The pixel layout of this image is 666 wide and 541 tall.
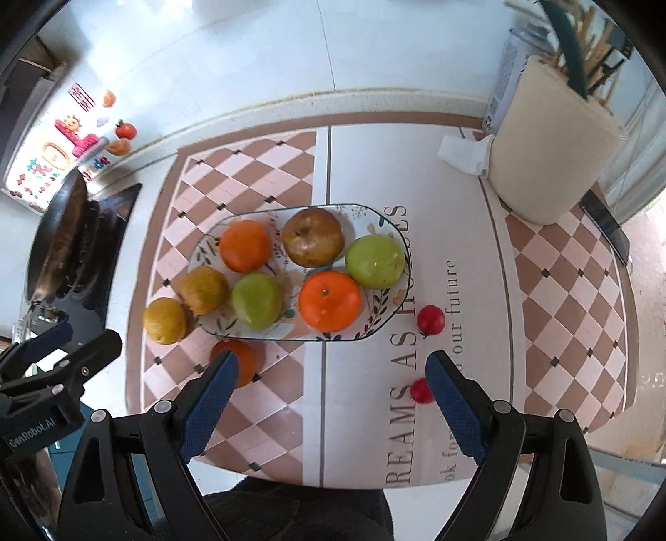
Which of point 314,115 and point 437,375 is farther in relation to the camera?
point 314,115

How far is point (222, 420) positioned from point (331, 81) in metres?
0.521

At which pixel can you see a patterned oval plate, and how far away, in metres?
(384, 223), 0.279 metres

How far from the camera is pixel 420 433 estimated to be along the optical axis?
23.4cm

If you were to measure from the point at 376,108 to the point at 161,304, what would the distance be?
451 millimetres

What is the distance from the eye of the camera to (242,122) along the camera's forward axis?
0.388 m

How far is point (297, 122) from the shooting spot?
0.387 metres

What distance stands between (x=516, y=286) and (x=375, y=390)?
21.6cm

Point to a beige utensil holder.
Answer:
[549, 153]

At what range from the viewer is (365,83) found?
326 mm

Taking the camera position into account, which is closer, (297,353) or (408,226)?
(297,353)

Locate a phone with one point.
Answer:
[608,227]

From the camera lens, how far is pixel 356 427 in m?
0.248

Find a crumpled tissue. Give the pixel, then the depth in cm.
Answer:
[463,153], 31.3 cm

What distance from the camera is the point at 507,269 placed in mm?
269

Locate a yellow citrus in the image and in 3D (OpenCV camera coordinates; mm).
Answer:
[165,321], at (-203, 47, 265)

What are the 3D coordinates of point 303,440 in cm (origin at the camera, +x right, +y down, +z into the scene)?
(-3.1, 17.8, 25.0)

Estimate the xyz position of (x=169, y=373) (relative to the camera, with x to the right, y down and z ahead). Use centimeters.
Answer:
(-22.8, 12.8, 29.4)

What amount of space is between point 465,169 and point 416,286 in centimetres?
19.7

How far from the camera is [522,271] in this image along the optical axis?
26.4 cm

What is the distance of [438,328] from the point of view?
245mm
